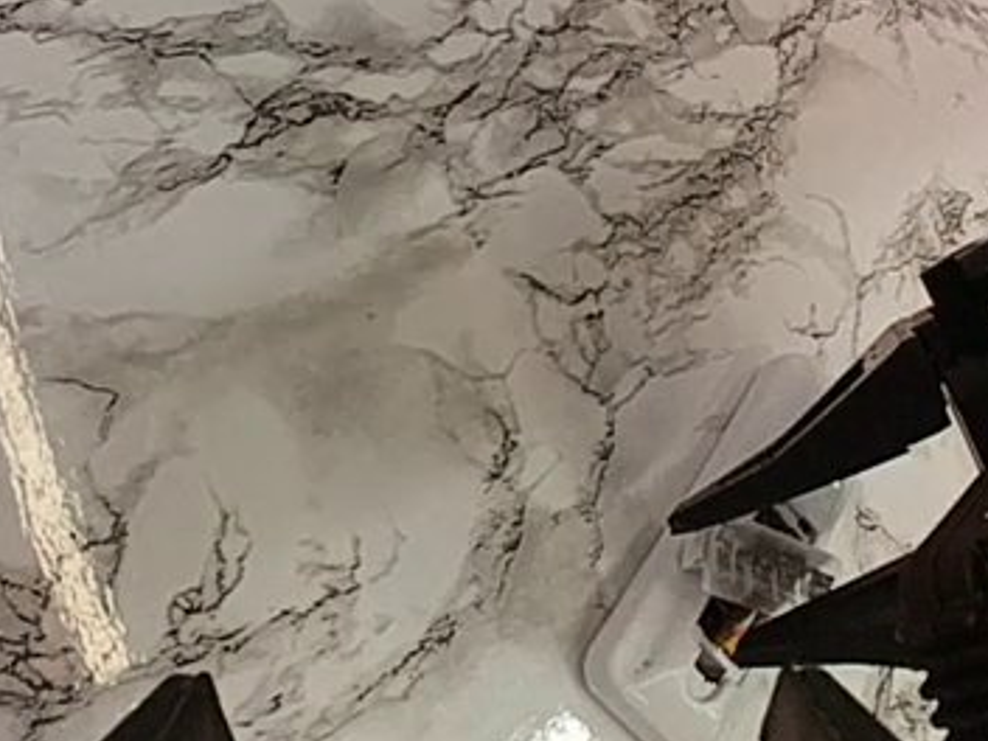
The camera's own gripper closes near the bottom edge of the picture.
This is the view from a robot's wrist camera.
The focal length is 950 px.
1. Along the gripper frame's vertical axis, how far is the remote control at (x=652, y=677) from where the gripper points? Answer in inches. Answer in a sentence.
In the gripper's frame, the vertical correction needed to align with the remote control at (x=652, y=677) is 4.0 in down.
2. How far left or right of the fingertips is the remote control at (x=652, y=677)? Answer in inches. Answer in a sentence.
The off-center distance of the remote control at (x=652, y=677) from the gripper centerline is 1.6 in right.
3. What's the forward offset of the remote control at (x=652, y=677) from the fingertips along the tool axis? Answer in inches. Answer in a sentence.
In the pointing direction, the distance still to close between the jaws and the remote control at (x=652, y=677) is 3.5 in.
